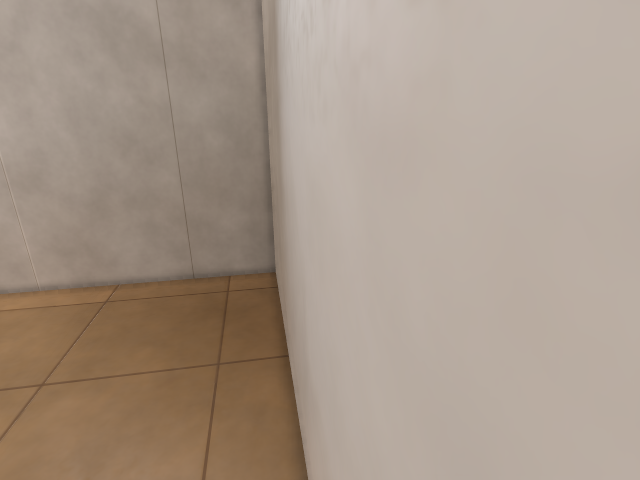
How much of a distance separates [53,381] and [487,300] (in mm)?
1199

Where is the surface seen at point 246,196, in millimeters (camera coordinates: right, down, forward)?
(-302, -178, 1479)

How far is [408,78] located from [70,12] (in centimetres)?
150.6

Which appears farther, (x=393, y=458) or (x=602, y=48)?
(x=393, y=458)

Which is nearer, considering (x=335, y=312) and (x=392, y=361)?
(x=392, y=361)

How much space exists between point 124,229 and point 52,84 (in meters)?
0.55

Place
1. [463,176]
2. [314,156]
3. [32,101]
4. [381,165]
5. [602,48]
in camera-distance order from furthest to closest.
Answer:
[32,101], [314,156], [381,165], [463,176], [602,48]

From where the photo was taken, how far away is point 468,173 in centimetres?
10.8

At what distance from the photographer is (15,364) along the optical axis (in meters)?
1.03

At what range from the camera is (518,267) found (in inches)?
3.52

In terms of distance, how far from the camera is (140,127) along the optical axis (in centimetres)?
132.8

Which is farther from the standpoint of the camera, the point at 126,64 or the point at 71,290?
the point at 71,290

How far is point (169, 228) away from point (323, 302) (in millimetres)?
1250

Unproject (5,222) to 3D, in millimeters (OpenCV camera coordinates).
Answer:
(-1178, -66, 1351)

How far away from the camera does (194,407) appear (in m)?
0.87

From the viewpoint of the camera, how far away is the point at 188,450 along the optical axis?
760 mm

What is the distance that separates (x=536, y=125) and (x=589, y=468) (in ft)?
0.24

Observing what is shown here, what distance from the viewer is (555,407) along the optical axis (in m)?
0.08

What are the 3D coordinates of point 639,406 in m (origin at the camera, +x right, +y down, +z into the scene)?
(0.055, 0.029, 0.062)

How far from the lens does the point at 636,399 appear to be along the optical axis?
0.206 feet

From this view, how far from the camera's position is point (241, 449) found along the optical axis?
2.498ft

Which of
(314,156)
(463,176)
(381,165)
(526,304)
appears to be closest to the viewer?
(526,304)

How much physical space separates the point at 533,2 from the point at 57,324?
151.4 centimetres
